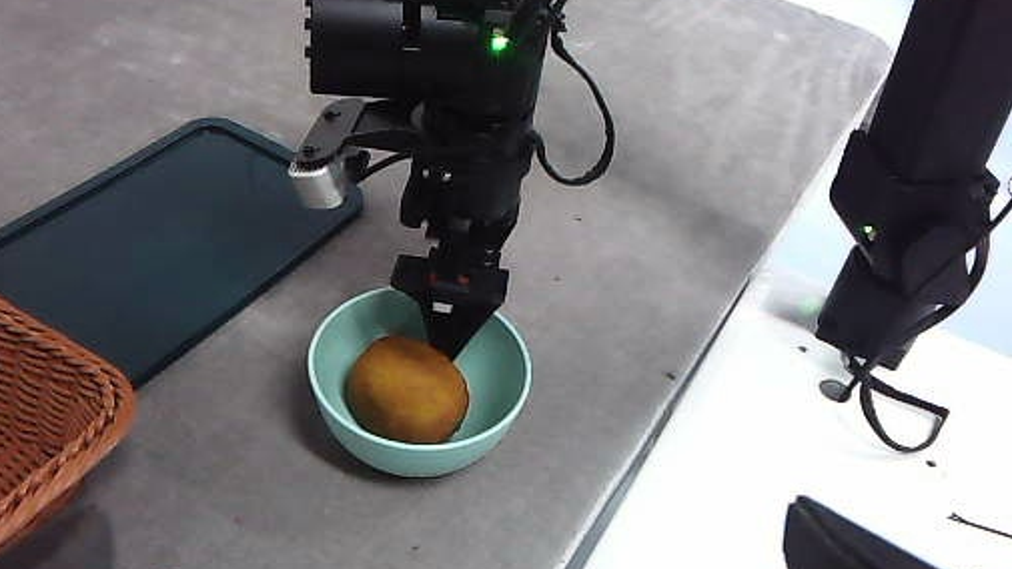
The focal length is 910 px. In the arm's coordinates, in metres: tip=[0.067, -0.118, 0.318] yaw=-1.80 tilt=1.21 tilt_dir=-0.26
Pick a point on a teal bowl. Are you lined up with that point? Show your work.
Teal bowl: pixel (329, 417)
Going straight down, the gripper lands: below the image
Offset right in the image ≈ -0.045 m
Offset up in the image ≈ 0.244 m
Image right, in the arm's axes = (cos(yaw), sin(yaw)) = (cos(-1.80), sin(-1.80)) = (-0.227, -0.974)
Image up, in the arm's axes = (-sin(yaw), cos(yaw)) = (0.974, -0.227)
Move = offset right × image right + offset up × image up = -0.045 × (-0.227, -0.974) + 0.244 × (0.974, -0.227) = (0.248, -0.012) m
New position = tip + move = (0.067, -0.118) + (0.248, -0.012) = (0.315, -0.130) m
Distance to move = √(0.248² + (-0.012)²) = 0.248 m
Lined up (within 0.02 m)? 0.248 ≥ 0.02, so no
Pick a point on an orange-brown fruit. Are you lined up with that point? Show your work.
Orange-brown fruit: pixel (409, 389)
Going straight down, the gripper lands: below the image
Offset right in the image ≈ -0.004 m
Offset up in the image ≈ 0.264 m
Image right, in the arm's axes = (cos(yaw), sin(yaw)) = (cos(-1.80), sin(-1.80)) = (-0.227, -0.974)
Image up, in the arm's axes = (-sin(yaw), cos(yaw)) = (0.974, -0.227)
Move = offset right × image right + offset up × image up = -0.004 × (-0.227, -0.974) + 0.264 × (0.974, -0.227) = (0.258, -0.056) m
New position = tip + move = (0.067, -0.118) + (0.258, -0.056) = (0.325, -0.174) m
Distance to move = √(0.258² + (-0.056)²) = 0.264 m
Lined up (within 0.02 m)? 0.264 ≥ 0.02, so no
